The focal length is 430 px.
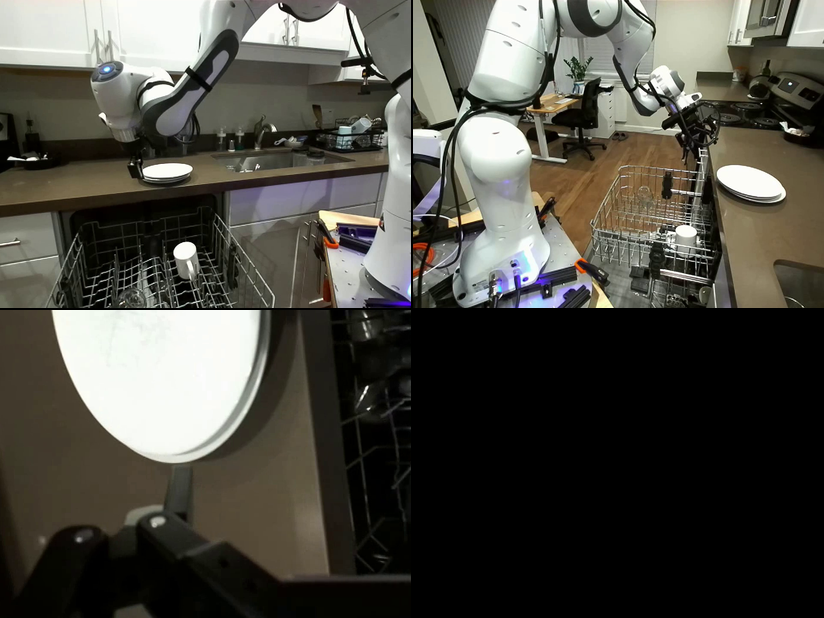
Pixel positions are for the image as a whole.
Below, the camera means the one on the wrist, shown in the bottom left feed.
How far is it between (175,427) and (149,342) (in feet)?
0.201

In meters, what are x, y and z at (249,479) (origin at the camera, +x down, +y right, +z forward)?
(0.011, 0.031, 0.300)

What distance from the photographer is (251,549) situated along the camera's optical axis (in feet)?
1.043

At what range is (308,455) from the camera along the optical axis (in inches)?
10.39

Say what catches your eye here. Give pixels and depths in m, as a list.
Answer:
- top plate (163, 337): 0.280 m

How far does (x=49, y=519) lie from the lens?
1.766 feet

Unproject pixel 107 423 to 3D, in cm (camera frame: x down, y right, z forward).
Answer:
(-3.1, -7.6, 33.7)

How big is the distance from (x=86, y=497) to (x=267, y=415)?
260mm

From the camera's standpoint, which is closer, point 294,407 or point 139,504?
point 294,407

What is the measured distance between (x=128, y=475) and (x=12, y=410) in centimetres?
21.5

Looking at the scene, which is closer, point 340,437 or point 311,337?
point 311,337

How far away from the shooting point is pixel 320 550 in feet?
0.912

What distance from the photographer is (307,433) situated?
26.0 cm

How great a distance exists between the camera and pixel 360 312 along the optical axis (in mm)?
512

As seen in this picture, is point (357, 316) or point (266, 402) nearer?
point (266, 402)

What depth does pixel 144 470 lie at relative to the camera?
38.2 centimetres

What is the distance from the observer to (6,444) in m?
0.562

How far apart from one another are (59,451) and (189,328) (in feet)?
0.885
